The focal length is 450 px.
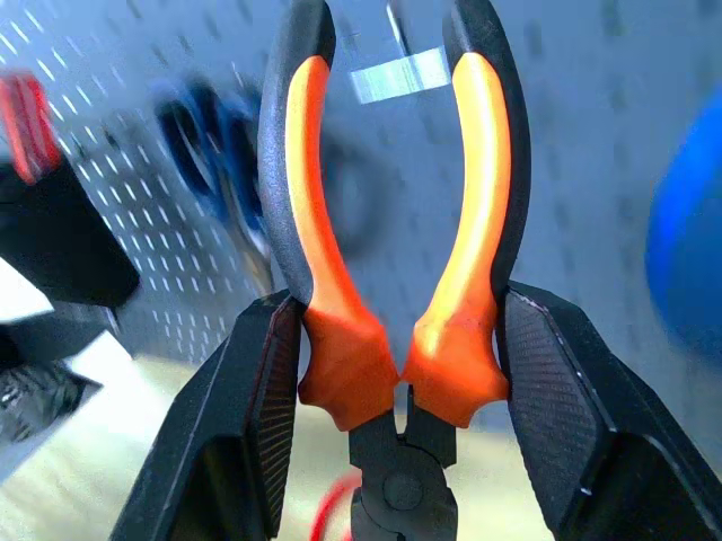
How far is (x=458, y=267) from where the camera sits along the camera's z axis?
0.288 feet

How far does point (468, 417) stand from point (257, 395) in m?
0.045

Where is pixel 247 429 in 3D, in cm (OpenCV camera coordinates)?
(-1.5, 2.2, 6.2)

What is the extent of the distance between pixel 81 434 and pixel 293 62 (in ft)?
1.703

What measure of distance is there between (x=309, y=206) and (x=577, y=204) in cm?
15.3

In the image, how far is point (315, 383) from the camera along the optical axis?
88mm

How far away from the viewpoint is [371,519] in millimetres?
89

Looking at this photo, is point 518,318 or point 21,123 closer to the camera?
point 518,318

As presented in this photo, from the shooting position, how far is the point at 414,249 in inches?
9.71

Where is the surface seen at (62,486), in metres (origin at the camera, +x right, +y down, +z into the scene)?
(-0.284, 0.210, 0.424)

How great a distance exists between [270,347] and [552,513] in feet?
0.174

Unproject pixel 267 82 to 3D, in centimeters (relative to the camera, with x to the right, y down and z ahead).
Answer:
(-1.8, -3.8, 9.0)

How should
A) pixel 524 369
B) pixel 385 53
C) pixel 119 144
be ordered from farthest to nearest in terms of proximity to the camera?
pixel 119 144
pixel 385 53
pixel 524 369

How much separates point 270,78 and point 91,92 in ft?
0.845

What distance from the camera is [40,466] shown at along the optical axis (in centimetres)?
45.9

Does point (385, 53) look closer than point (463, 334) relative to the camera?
No

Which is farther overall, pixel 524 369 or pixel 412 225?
pixel 412 225

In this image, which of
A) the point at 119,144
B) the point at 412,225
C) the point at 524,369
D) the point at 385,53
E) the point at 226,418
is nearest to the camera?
the point at 226,418

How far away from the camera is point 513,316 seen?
0.085 m

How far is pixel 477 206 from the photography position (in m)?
0.087

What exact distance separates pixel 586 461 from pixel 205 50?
0.783 feet

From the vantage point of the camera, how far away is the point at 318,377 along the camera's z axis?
0.088 meters

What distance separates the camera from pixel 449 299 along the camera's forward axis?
0.087 meters
